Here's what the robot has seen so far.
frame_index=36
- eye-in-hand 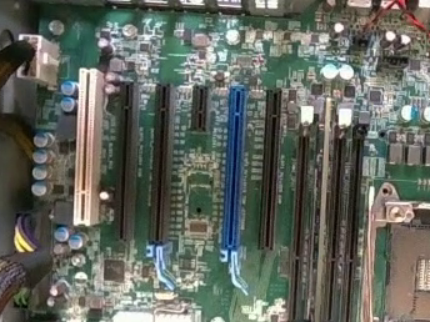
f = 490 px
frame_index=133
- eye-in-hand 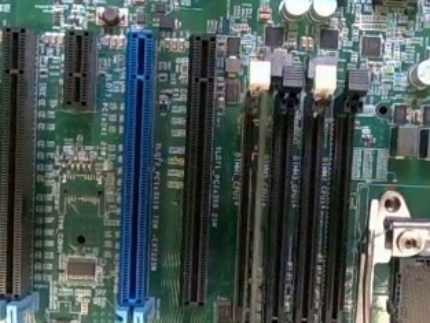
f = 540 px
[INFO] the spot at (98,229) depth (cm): 18
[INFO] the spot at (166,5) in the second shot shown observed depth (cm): 19
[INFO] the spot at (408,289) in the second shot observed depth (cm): 19
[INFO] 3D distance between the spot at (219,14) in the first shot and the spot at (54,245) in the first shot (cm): 16
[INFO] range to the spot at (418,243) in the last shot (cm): 18
